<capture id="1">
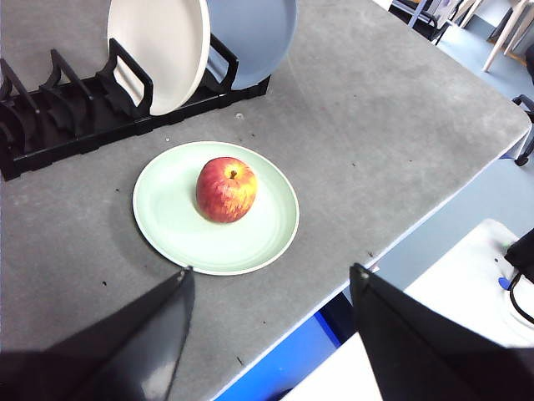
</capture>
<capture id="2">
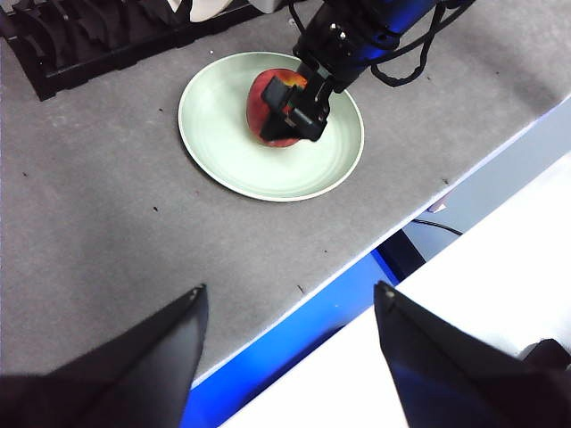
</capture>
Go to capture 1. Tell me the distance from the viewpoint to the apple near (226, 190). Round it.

About 17 inches.

